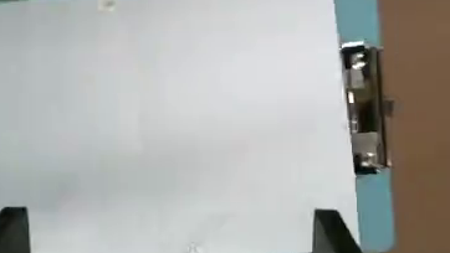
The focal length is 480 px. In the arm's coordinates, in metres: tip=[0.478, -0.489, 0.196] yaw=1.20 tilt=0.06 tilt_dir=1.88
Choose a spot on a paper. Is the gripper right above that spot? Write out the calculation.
Paper: pixel (163, 120)
Where the gripper would land: (179, 107)
Gap right in the image ≈ -0.012 m
Gap up in the image ≈ -0.010 m
Image right, in the arm's axes = (cos(yaw), sin(yaw)) = (cos(1.20), sin(1.20)) = (0.362, 0.932)
Image up, in the arm's axes = (-sin(yaw), cos(yaw)) = (-0.932, 0.362)
Move = gap right * image right + gap up * image up = -0.012 * (0.362, 0.932) + (-0.010) * (-0.932, 0.362) = (0.005, -0.015) m
New position = tip + move = (0.478, -0.489) + (0.005, -0.015) = (0.483, -0.504) m
Distance to move = sqrt(0.005^2 + (-0.015)^2) = 0.016 m
Lined up (within 0.02 m)? 0.016 < 0.02, so yes
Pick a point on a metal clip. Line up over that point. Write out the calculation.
Metal clip: pixel (367, 106)
Where the gripper would land: (179, 107)
Gap right in the image ≈ 0.135 m
Gap up in the image ≈ 0.000 m
Image right, in the arm's axes = (cos(yaw), sin(yaw)) = (cos(1.20), sin(1.20)) = (0.362, 0.932)
Image up, in the arm's axes = (-sin(yaw), cos(yaw)) = (-0.932, 0.362)
Move = gap right * image right + gap up * image up = 0.135 * (0.362, 0.932) + 0.000 * (-0.932, 0.362) = (0.049, 0.126) m
New position = tip + move = (0.478, -0.489) + (0.049, 0.126) = (0.527, -0.363) m
Distance to move = sqrt(0.049^2 + 0.126^2) = 0.135 m
Lined up to begin with (within 0.02 m)? 0.135 >= 0.02, so no
